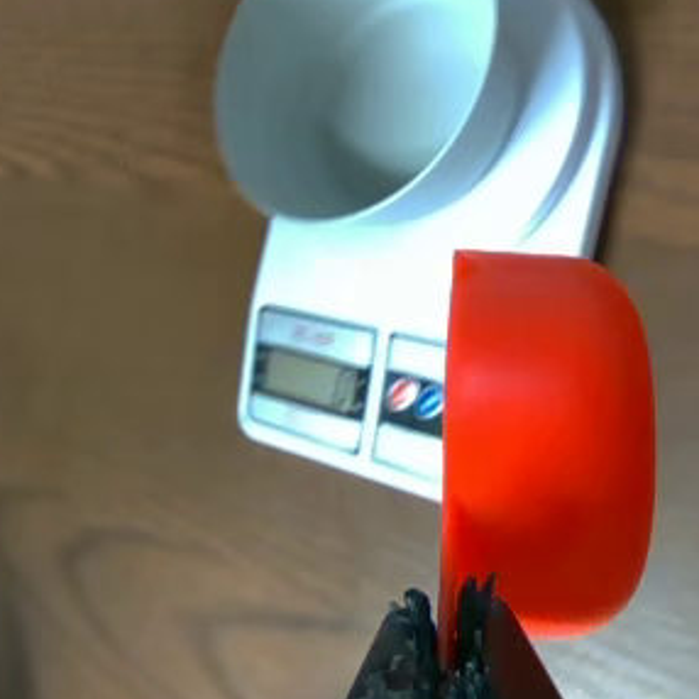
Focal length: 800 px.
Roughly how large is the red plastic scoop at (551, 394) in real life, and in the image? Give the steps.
Real span ≈ 5.6 cm
Opposite edges: (544, 636), (555, 258)
Apparent span = √((555 − 544)² + (636 − 258)²) = 378 px
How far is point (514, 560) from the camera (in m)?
0.105
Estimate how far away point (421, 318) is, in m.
0.321
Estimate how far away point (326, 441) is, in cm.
34.9
